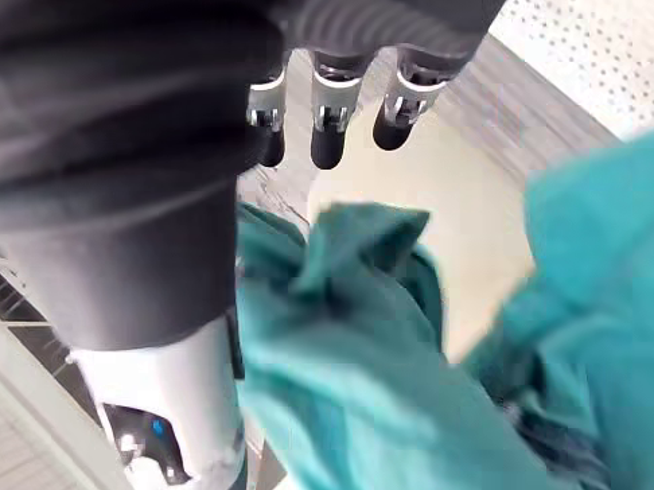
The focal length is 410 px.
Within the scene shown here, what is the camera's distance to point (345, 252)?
10.3 centimetres

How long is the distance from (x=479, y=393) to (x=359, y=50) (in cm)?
7.8

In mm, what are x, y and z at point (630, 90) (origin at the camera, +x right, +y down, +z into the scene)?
(208, -106, 314)

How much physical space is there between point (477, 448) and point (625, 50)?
0.340 metres

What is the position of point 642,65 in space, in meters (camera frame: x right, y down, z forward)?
(0.216, -0.123, 0.315)

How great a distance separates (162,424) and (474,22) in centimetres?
9.8

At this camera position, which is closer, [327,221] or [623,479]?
[327,221]

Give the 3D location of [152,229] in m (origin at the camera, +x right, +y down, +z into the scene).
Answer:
(-0.022, -0.002, 0.048)

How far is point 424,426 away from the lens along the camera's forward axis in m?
0.083

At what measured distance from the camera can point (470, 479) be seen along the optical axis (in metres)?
0.080

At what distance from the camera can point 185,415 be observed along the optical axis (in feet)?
0.209

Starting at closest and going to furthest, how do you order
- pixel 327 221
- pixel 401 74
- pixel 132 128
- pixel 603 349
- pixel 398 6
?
pixel 132 128 → pixel 398 6 → pixel 327 221 → pixel 401 74 → pixel 603 349

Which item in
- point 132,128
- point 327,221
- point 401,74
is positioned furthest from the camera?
point 401,74

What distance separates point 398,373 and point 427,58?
8.9 cm

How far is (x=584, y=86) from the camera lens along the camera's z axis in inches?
12.48

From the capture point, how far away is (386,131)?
17.8cm

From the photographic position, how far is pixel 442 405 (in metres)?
0.086

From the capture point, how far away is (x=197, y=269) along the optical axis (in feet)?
0.180

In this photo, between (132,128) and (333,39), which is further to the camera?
(333,39)

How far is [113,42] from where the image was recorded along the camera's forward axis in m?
0.041

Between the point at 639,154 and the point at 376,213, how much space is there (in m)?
0.175

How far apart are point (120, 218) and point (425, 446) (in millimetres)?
71

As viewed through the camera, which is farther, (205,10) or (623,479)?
(623,479)
